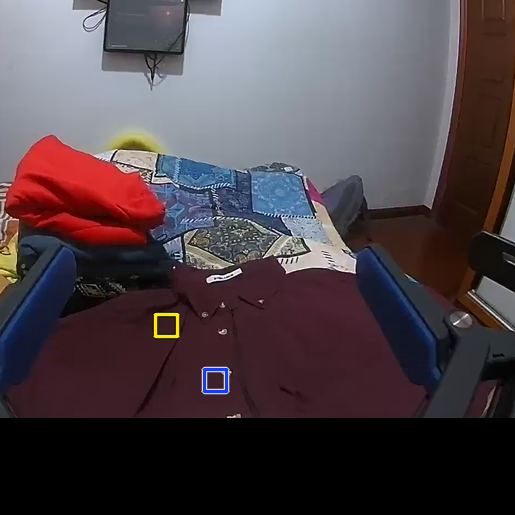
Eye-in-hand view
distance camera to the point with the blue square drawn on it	338 millimetres
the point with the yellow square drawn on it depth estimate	448 millimetres
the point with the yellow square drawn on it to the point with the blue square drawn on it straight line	139 millimetres
